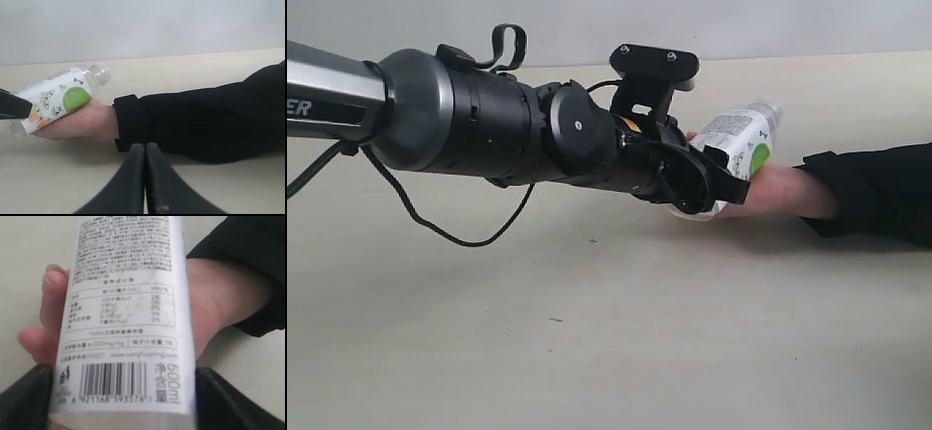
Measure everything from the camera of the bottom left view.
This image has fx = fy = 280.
Could you say whether the black sleeve at [251, 255] or the whitish bottle at [130, 301] is closer to the end effector tips? Tell me briefly. -> The nearer one: the whitish bottle.
